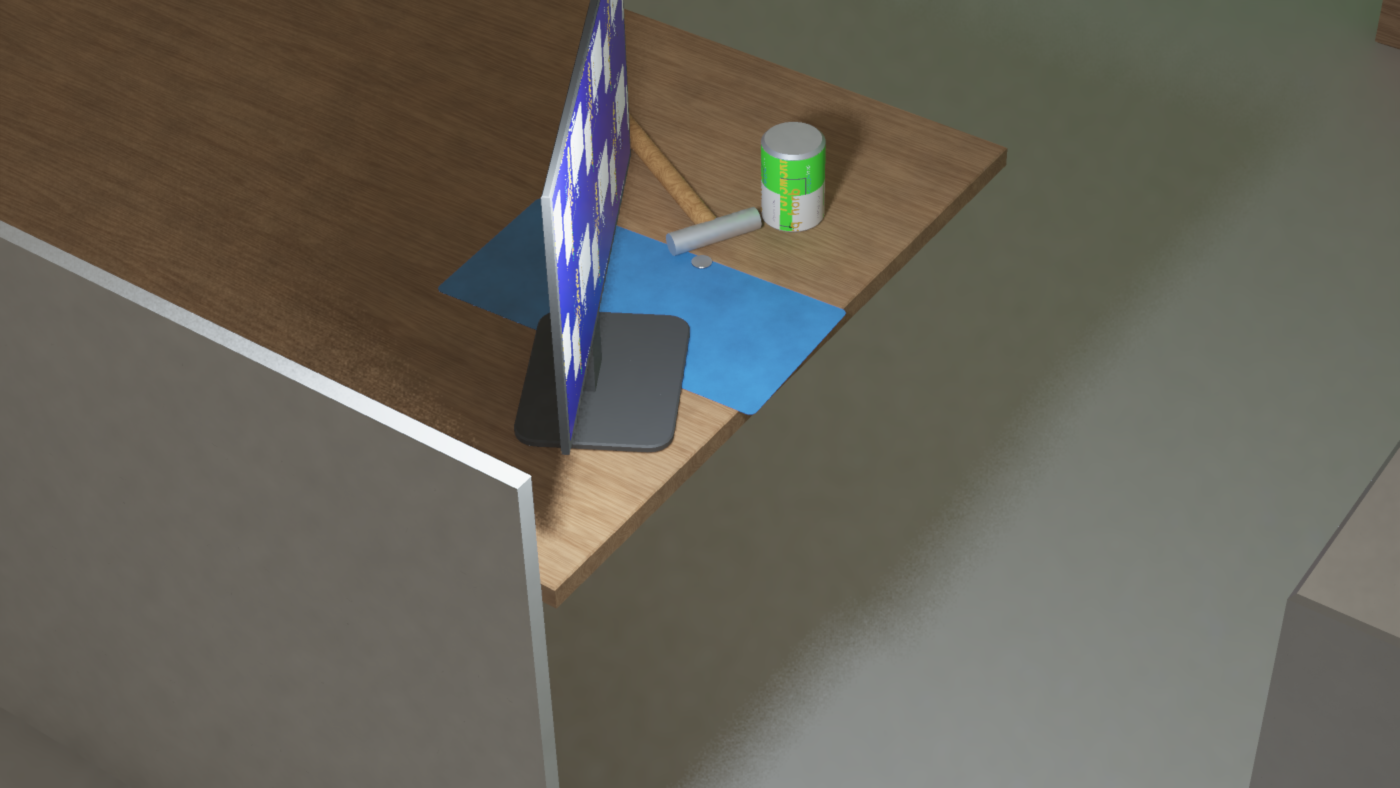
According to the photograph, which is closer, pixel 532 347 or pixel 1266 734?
pixel 1266 734

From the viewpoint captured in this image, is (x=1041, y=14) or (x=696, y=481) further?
(x=1041, y=14)

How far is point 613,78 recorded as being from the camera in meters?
2.50

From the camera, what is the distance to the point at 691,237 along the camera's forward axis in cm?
273.7

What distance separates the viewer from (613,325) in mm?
2639

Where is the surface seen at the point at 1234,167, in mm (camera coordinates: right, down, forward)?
(920, -390, 4104)

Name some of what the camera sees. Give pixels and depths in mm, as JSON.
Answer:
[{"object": "monitor", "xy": [577, 268], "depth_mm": 2301}]

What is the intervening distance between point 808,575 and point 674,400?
0.90 m

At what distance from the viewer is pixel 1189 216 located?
4.00 m

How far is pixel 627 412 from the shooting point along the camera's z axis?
8.297 feet

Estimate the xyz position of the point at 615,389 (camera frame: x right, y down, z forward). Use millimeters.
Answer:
(-91, -5, 2557)

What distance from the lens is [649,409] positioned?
8.307 ft

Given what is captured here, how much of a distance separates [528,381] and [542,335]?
0.08m

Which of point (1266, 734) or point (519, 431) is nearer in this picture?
point (1266, 734)

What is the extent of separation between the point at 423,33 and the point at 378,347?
0.64m

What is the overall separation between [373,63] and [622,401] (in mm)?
759

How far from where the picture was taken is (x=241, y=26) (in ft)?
10.30

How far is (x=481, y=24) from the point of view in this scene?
313.1cm
